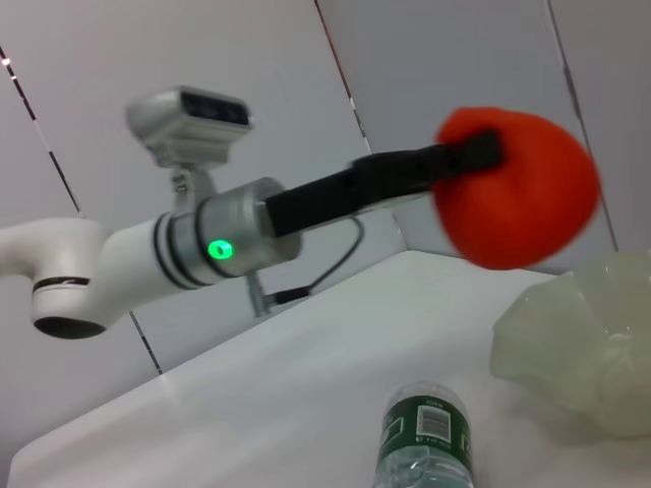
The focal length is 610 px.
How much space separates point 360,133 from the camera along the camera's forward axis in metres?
0.909

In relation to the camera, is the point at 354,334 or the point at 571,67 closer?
the point at 571,67

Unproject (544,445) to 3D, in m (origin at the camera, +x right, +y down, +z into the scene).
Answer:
(0.142, 0.135, 0.417)

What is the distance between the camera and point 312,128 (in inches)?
34.69

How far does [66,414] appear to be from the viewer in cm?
80.7

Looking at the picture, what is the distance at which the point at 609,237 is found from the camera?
579 mm

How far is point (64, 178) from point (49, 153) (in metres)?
0.035

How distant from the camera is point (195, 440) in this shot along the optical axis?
24.16 inches

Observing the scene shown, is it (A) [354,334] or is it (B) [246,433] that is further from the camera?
(A) [354,334]

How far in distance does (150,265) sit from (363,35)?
49.8 centimetres

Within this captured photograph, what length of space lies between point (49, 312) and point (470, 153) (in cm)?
30.6

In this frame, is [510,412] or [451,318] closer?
[510,412]

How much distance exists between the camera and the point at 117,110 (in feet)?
2.570

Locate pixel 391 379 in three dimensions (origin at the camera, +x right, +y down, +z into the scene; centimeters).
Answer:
(5.5, 12.7, 58.3)

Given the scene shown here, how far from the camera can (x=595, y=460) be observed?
38.7 cm

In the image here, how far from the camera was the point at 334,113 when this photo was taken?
35.04 inches

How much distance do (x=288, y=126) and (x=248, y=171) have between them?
8.5cm

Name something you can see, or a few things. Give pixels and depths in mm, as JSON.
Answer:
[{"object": "bottle", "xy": [427, 442], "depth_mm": 368}]
